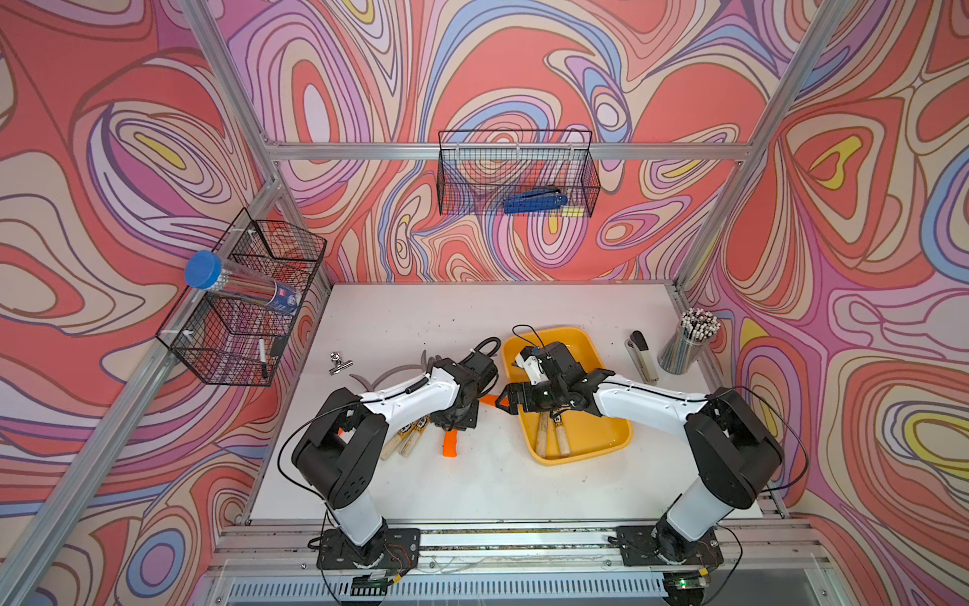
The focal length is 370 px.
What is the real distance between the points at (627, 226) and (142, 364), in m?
1.161
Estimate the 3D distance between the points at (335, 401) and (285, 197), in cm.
73.6
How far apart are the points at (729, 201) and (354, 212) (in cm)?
104.1
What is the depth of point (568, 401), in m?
0.688
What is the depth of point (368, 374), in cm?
100.6
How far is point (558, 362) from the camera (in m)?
0.710
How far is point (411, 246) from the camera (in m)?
1.159
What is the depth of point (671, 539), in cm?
65.2
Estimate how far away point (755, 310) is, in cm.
92.0
